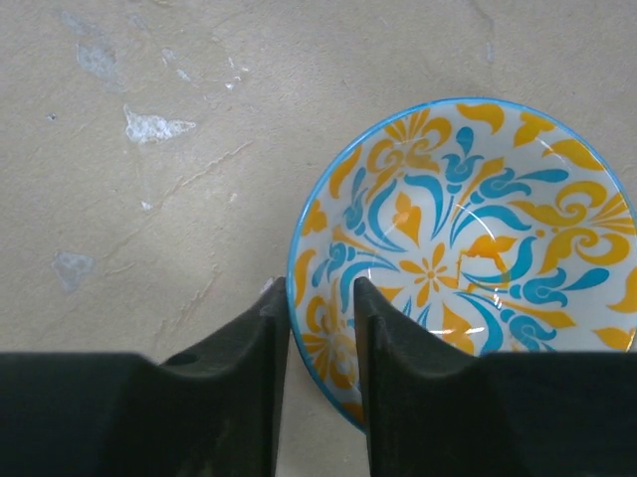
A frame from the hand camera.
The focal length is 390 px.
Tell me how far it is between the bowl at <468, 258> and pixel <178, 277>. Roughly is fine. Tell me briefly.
Roughly 127 mm.
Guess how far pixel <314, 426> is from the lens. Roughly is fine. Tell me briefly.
Close to 177 mm.
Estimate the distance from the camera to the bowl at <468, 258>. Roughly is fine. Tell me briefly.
169 mm.
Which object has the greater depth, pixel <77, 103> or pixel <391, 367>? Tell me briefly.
pixel <77, 103>
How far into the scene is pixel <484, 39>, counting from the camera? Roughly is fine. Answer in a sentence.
The camera is 184 mm from pixel <484, 39>.
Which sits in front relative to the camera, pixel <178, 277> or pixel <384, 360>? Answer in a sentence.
Pixel <384, 360> is the nearer one.
